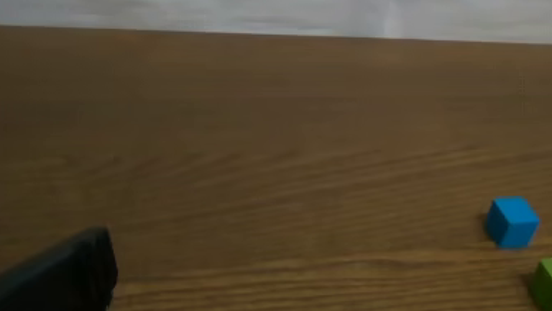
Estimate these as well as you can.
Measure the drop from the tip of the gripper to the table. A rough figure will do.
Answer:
Around 184 mm
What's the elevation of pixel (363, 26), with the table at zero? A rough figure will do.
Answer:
Around 15 mm
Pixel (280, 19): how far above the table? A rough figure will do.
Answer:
Around 21 mm
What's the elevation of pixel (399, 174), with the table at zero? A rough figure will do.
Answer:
Around 0 mm
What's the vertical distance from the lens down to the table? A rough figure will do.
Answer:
Around 261 mm
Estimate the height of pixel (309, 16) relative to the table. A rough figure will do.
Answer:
Around 28 mm
